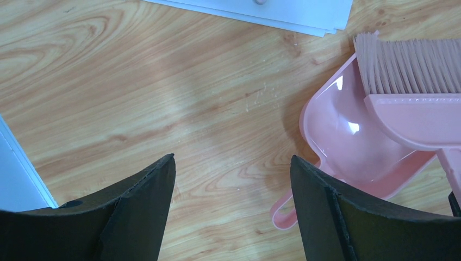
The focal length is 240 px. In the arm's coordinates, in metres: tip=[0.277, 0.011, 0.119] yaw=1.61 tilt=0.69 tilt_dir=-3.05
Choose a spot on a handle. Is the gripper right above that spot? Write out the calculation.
Handle: at (448, 155)
Where the gripper would land: (237, 128)
Offset right in the image: about 0.174 m
Offset up in the image: about -0.006 m
Image right, in the arm's axes = (cos(yaw), sin(yaw)) = (cos(1.61), sin(1.61)) = (-0.039, 0.999)
Image up, in the arm's axes = (-sin(yaw), cos(yaw)) = (-0.999, -0.039)
Move = offset right * image right + offset up * image up = 0.174 * (-0.039, 0.999) + (-0.006) * (-0.999, -0.039) = (-0.001, 0.174) m
New position = tip + move = (0.277, 0.011) + (-0.001, 0.174) = (0.276, 0.185) m
Distance to move = sqrt((-0.001)^2 + 0.174^2) = 0.174 m
Lined up (within 0.02 m)? 0.174 >= 0.02, so no
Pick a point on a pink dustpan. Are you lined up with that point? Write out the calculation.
Pink dustpan: at (365, 160)
Where the gripper would land: (237, 128)
Offset right in the image: about 0.146 m
Offset up in the image: about -0.035 m
Image right, in the arm's axes = (cos(yaw), sin(yaw)) = (cos(1.61), sin(1.61)) = (-0.039, 0.999)
Image up, in the arm's axes = (-sin(yaw), cos(yaw)) = (-0.999, -0.039)
Move = offset right * image right + offset up * image up = 0.146 * (-0.039, 0.999) + (-0.035) * (-0.999, -0.039) = (0.029, 0.147) m
New position = tip + move = (0.277, 0.011) + (0.029, 0.147) = (0.306, 0.158) m
Distance to move = sqrt(0.029^2 + 0.147^2) = 0.150 m
Lined up (within 0.02 m)? 0.150 >= 0.02, so no
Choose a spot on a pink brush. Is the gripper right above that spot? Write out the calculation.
Pink brush: at (410, 69)
Where the gripper would land: (237, 128)
Offset right in the image: about 0.166 m
Offset up in the image: about 0.065 m
Image right, in the arm's axes = (cos(yaw), sin(yaw)) = (cos(1.61), sin(1.61)) = (-0.039, 0.999)
Image up, in the arm's axes = (-sin(yaw), cos(yaw)) = (-0.999, -0.039)
Move = offset right * image right + offset up * image up = 0.166 * (-0.039, 0.999) + 0.065 * (-0.999, -0.039) = (-0.071, 0.163) m
New position = tip + move = (0.277, 0.011) + (-0.071, 0.163) = (0.206, 0.174) m
Distance to move = sqrt((-0.071)^2 + 0.163^2) = 0.178 m
Lined up (within 0.02 m)? 0.178 >= 0.02, so no
